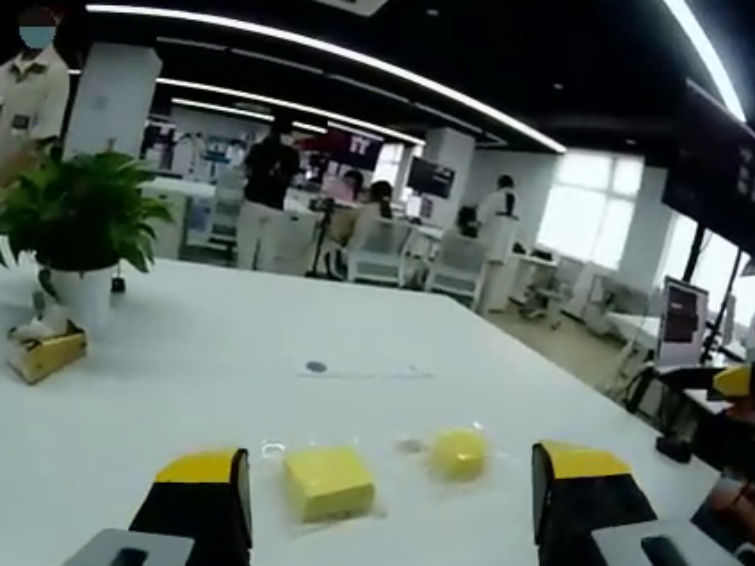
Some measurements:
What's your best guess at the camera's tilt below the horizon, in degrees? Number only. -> 14
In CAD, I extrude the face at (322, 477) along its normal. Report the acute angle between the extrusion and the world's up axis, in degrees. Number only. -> 1
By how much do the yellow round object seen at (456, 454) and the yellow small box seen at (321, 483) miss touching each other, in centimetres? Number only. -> 12.8
